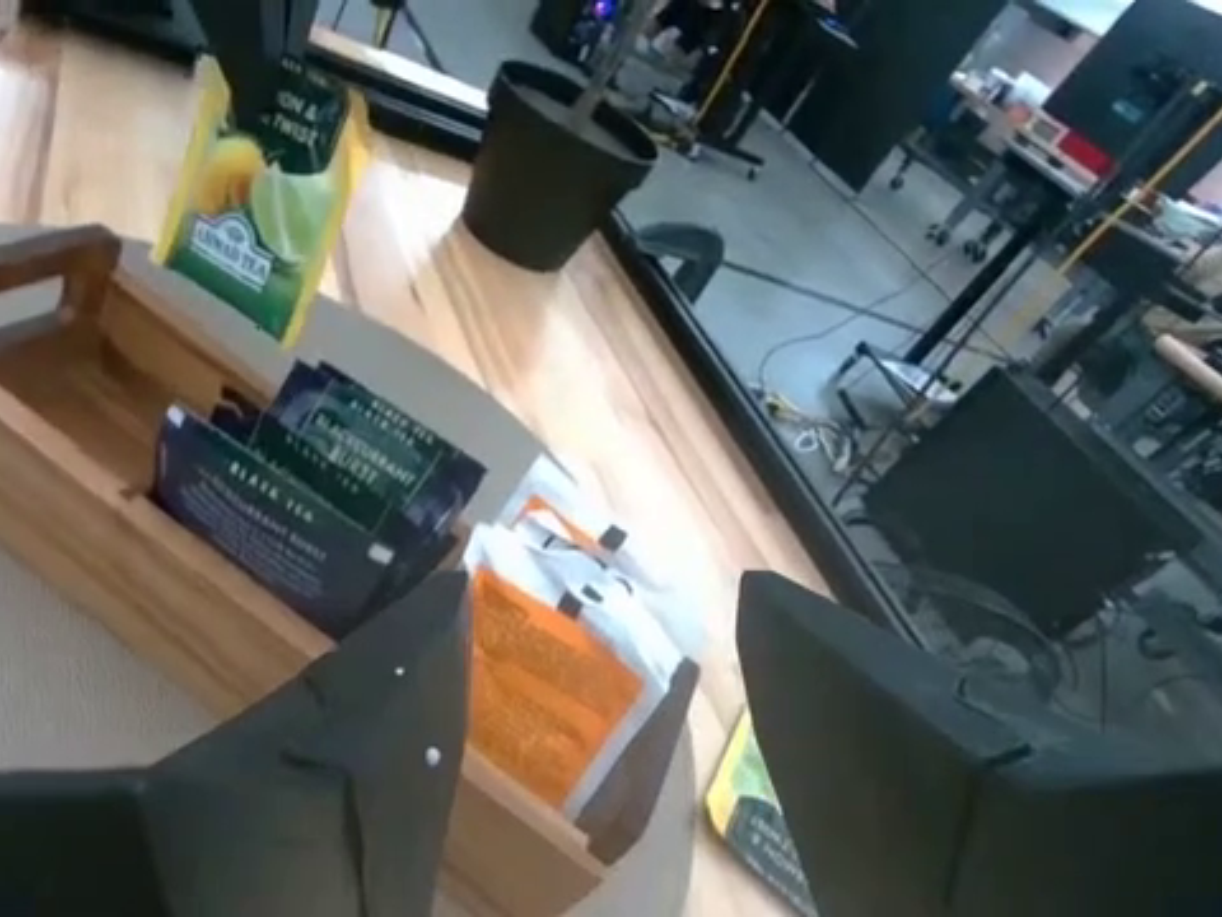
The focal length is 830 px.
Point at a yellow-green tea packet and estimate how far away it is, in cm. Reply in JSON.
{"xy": [271, 177], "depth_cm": 24.3}
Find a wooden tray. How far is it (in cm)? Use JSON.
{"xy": [21, 408], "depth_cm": 22.3}
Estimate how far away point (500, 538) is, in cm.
23.1
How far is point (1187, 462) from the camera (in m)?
2.546
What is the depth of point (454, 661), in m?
0.087
